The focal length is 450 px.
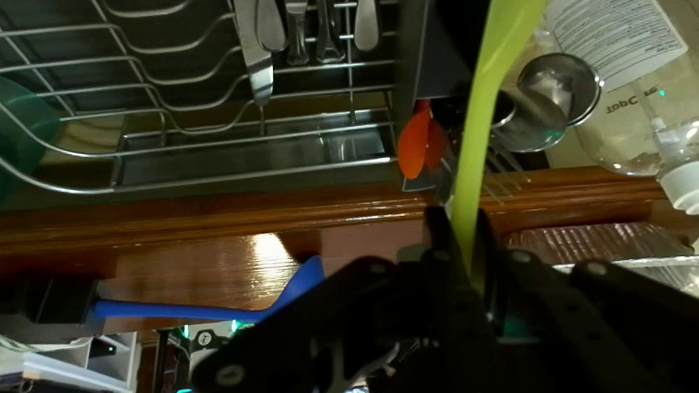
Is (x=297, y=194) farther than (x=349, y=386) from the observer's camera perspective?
Yes

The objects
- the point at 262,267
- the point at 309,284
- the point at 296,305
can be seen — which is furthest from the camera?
the point at 262,267

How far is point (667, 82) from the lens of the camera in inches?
11.88

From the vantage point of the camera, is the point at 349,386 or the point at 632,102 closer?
the point at 349,386

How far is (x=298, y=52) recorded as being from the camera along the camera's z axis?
370 millimetres

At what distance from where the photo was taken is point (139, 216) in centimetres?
40.5

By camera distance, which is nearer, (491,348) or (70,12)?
(491,348)

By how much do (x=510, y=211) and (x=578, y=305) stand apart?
365 millimetres

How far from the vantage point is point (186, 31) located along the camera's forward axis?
12.76 inches

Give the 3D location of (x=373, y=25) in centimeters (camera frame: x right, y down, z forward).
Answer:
(1.9, -13.5, 35.4)

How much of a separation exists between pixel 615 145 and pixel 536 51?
11.2cm

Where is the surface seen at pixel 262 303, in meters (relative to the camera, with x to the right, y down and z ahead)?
(-0.109, 0.136, 0.582)

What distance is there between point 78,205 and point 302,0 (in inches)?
10.66

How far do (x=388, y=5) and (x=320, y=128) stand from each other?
131mm

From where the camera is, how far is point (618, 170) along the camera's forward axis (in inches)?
12.64

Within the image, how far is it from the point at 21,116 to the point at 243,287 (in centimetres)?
26.8

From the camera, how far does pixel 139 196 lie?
1.353 feet

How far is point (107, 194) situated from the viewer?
0.41m

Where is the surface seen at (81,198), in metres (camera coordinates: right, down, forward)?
(-0.235, 0.001, 0.411)

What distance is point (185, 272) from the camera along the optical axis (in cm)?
47.3

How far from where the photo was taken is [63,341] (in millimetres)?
457

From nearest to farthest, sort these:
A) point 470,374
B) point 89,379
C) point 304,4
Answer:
1. point 470,374
2. point 304,4
3. point 89,379

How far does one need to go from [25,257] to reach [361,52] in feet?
1.11
